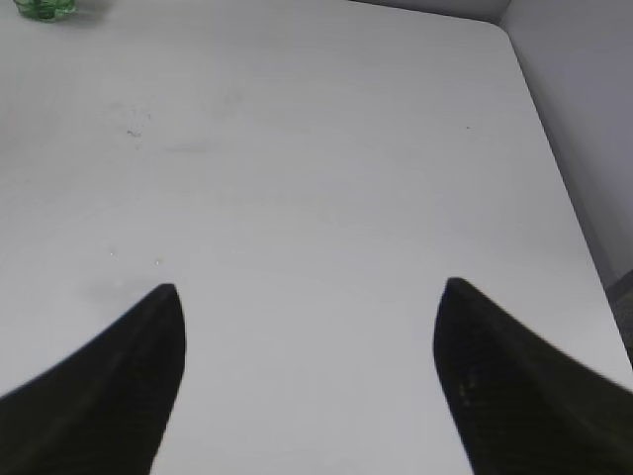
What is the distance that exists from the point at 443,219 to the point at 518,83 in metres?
0.239

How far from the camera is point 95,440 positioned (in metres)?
0.073

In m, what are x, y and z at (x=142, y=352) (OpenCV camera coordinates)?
(-0.033, 0.025, 0.093)

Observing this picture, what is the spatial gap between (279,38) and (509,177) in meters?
0.293

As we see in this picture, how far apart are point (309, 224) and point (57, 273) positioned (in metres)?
0.183

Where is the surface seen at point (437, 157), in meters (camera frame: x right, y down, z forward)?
(0.113, -0.059, 0.462)

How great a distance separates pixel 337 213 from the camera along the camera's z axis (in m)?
0.404

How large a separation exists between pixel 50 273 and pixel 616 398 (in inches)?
13.67

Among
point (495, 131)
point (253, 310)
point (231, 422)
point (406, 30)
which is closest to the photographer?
point (231, 422)

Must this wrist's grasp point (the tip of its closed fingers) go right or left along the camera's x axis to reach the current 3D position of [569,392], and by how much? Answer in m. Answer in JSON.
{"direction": "right", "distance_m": 0.039}

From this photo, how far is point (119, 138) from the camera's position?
1.389 ft

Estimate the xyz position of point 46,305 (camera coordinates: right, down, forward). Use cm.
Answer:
(-17.7, 5.6, 32.0)

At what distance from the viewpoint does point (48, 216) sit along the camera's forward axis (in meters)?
0.365

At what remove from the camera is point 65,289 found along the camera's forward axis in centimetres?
32.9

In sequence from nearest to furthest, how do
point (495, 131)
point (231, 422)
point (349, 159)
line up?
point (231, 422), point (349, 159), point (495, 131)

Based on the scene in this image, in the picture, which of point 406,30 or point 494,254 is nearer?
point 494,254

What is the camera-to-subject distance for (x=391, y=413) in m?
0.306

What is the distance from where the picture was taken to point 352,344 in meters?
0.331

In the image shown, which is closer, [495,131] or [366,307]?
[366,307]

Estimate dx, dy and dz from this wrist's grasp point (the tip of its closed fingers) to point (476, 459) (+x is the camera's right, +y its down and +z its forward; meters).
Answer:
(0.034, 0.024, -0.020)

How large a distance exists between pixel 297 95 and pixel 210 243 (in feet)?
0.660

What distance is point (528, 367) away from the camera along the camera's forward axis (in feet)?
0.267

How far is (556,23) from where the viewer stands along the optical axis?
0.542m

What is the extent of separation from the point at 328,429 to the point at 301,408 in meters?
0.021

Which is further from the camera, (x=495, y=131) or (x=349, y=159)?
(x=495, y=131)

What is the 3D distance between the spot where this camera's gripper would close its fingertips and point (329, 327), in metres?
0.222

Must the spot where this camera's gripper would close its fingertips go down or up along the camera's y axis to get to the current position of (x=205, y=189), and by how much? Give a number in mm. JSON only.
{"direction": "up", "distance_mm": 50}
